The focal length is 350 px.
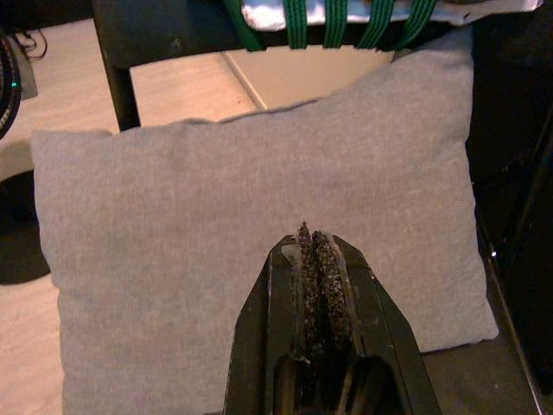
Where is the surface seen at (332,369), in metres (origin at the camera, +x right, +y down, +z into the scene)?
(0.011, 0.033, 0.069)

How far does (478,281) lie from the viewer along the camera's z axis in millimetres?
294

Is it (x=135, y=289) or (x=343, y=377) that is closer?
(x=343, y=377)

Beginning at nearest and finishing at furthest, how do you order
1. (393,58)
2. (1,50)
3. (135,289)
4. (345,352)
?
(345,352) → (135,289) → (393,58) → (1,50)

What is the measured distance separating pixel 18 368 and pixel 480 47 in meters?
0.965

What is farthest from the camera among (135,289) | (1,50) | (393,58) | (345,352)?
(1,50)

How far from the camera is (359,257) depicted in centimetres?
9.0

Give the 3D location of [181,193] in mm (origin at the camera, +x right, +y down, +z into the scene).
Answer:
(-70, -8, 253)

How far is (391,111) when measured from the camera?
0.272 m

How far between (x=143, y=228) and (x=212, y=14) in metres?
0.182

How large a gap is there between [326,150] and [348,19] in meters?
0.100

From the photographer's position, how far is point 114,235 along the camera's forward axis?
254 mm

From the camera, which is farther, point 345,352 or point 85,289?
point 85,289

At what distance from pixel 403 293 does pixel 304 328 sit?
22.0 cm

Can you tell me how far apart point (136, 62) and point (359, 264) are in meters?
0.300

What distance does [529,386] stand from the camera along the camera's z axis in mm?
326

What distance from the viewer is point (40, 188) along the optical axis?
0.939ft

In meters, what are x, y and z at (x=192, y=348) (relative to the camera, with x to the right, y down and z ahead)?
(-0.061, 0.104, 0.250)

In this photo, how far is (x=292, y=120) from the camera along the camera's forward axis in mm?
285

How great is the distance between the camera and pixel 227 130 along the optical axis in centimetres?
28.8

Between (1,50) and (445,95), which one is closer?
(445,95)

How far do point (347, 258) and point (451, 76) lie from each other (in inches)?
10.04

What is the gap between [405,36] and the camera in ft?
0.912
